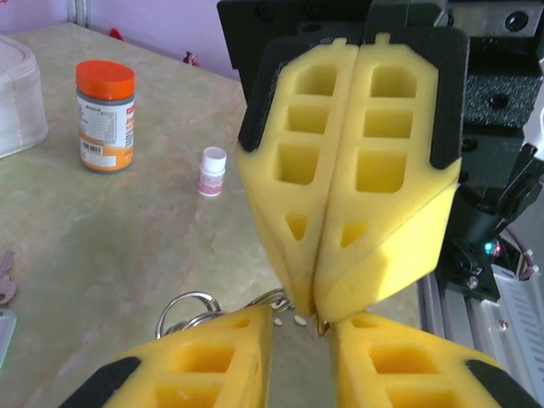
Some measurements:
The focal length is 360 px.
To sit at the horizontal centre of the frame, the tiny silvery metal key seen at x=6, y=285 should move right.
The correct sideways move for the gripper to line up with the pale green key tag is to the left.
